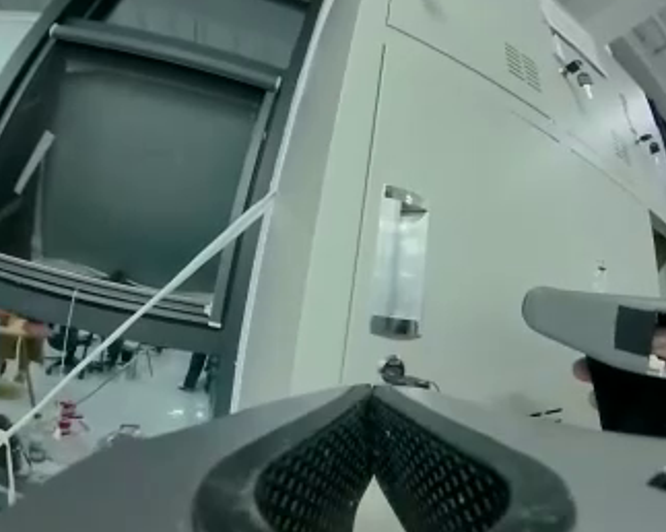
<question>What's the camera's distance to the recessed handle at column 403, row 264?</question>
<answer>Approximately 0.215 m.</answer>
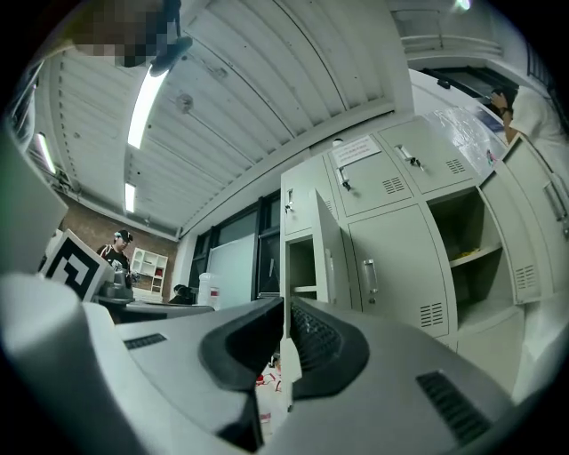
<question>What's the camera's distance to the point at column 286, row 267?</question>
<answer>Approximately 0.577 m.</answer>
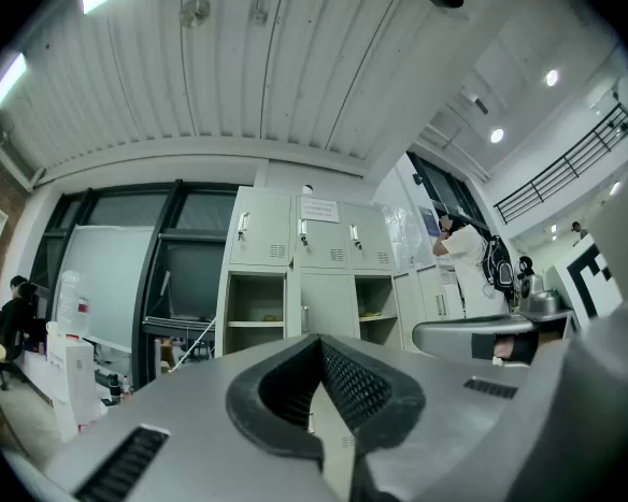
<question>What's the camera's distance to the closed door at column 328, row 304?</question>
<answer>Approximately 0.703 m.</answer>
